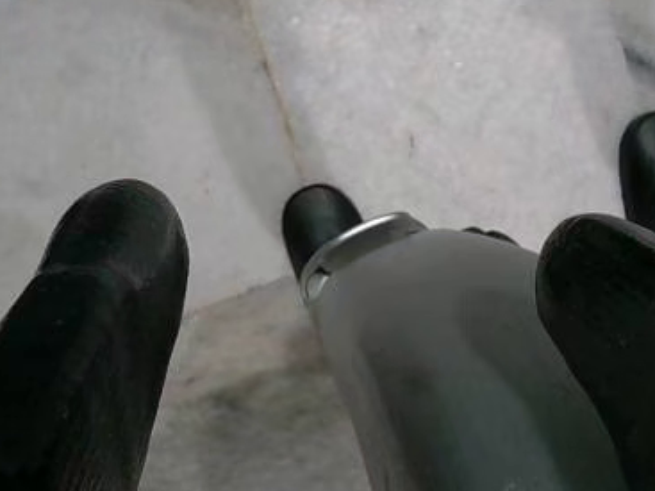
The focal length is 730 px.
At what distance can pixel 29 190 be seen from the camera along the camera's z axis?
0.598m

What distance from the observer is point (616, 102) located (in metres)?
0.601

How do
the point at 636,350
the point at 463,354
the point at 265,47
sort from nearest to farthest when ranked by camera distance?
the point at 636,350 → the point at 463,354 → the point at 265,47

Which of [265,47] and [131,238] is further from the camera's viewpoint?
[265,47]

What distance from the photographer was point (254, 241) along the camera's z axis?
1.985ft

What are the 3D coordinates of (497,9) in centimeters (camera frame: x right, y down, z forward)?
(14.0, -19.5, 59.0)

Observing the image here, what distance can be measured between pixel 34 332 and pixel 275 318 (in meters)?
0.548

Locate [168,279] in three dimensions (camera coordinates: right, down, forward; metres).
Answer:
(-0.020, 0.004, 0.093)

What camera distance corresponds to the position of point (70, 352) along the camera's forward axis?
0.064m

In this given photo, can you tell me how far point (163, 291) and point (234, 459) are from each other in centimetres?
56.3

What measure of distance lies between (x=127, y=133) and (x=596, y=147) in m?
0.391

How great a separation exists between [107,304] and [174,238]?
0.027 meters

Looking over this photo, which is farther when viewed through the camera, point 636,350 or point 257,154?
point 257,154

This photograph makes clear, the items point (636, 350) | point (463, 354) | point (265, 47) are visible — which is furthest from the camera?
point (265, 47)

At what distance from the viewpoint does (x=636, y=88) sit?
23.65 inches

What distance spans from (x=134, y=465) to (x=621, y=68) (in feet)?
1.996

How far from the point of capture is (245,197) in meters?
0.601

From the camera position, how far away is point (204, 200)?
601 millimetres

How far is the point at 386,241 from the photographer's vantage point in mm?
248

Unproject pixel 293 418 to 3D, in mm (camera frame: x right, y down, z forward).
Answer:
(-28, 145, 618)

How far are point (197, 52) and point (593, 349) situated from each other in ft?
1.793

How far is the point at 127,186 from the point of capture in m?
0.098

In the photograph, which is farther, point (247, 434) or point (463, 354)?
point (247, 434)
